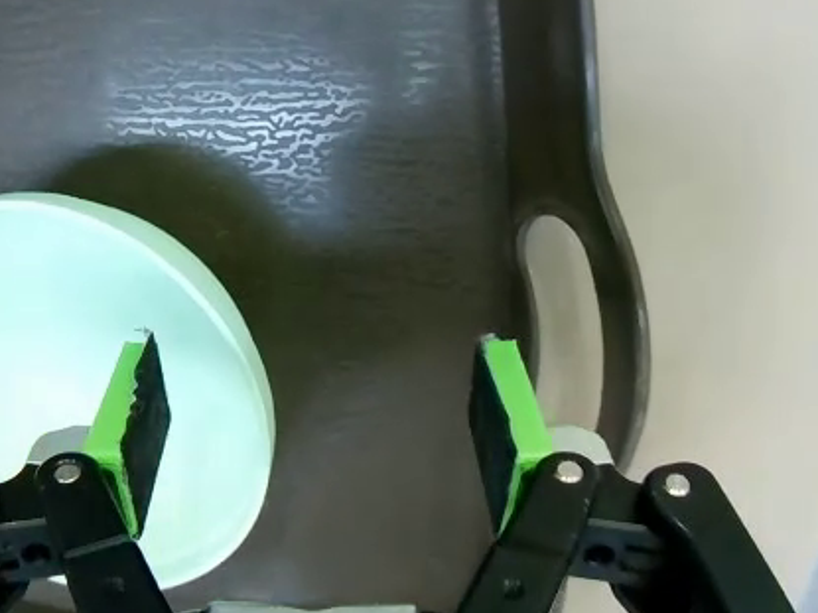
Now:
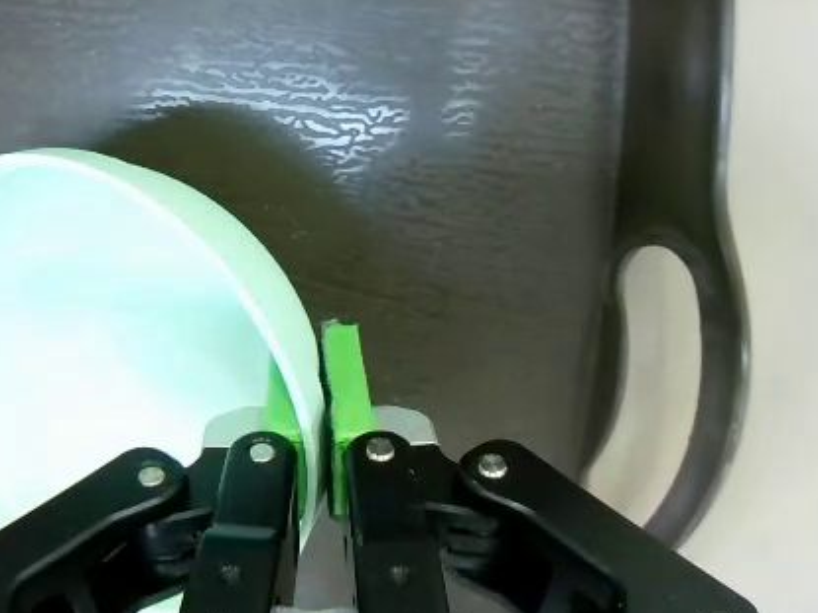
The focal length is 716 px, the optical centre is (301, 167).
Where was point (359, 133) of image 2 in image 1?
[265, 138]
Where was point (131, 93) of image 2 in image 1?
[61, 121]
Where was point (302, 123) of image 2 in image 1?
[214, 134]
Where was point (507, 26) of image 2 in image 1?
[388, 29]
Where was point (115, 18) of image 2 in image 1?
[41, 56]
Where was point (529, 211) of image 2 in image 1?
[427, 194]
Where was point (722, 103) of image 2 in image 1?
[587, 79]
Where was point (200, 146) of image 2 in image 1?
[126, 164]
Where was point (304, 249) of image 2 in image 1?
[228, 247]
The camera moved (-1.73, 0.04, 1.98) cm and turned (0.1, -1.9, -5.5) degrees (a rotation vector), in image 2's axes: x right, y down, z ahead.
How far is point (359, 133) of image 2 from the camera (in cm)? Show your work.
Match in image 1: (265, 138)
Lens distortion: small
Corrected for the turn = (265, 138) rotated by (-0.1, 1.9, 5.5) degrees = (292, 137)
Shift in x = 292 - 359 = -67 px
Pixels from centre = 292 - 301 = -9 px
Depth = (focal length × move right - pixels from centre × move ahead) / shift = (716 × (-1.73) - (-9) × 1.98) / (-67) = (-1238.68 - (-17.82)) / (-67) = -1220.86 / (-67) = 18.2 cm
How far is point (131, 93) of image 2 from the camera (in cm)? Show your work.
Match in image 1: (61, 121)
Lens distortion: too large to triangulate
Depth by eye ≈ 18.7 cm
